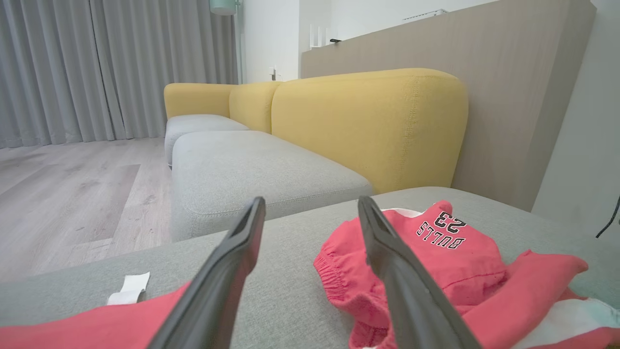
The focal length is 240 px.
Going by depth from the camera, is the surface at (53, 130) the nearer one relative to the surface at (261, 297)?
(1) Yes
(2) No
(2)

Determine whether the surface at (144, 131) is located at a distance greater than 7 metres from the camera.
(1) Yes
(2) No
(2)

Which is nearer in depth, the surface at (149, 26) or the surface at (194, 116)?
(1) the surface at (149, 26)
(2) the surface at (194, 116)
(2)

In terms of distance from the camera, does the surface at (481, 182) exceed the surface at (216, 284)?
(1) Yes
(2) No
(1)

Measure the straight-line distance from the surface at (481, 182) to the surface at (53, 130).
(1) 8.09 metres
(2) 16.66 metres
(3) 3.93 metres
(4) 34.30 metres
(3)

